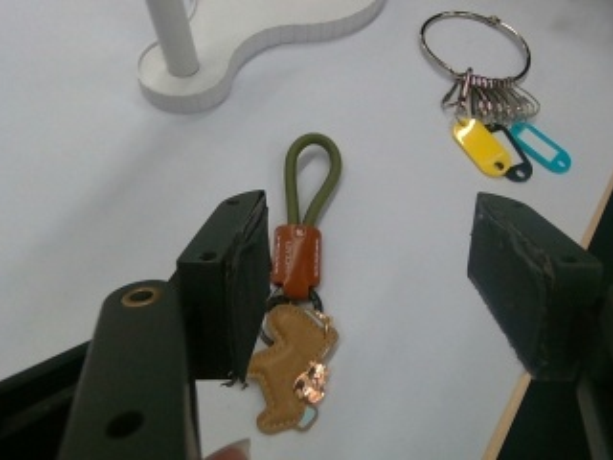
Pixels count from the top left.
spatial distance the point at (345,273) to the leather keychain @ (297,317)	4.1 cm
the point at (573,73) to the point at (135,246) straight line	34.3 cm
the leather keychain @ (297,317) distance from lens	20.4 cm
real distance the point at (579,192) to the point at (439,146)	9.9 cm
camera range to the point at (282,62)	30.1 cm
